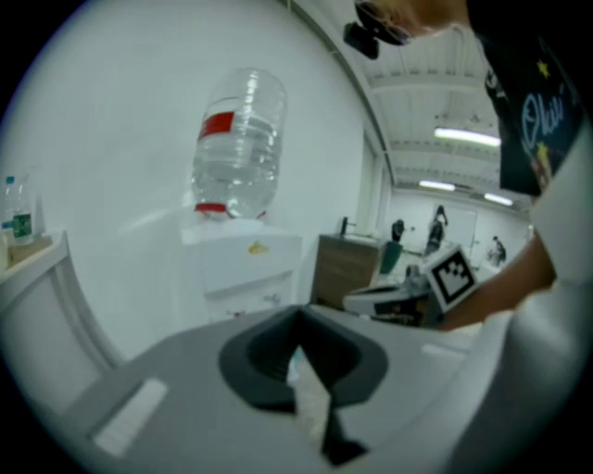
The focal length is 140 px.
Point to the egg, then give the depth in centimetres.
I don't see any egg in this image.
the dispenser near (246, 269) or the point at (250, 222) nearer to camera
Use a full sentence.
For the dispenser near (246, 269) versus the point at (250, 222), closer to the camera is the dispenser near (246, 269).
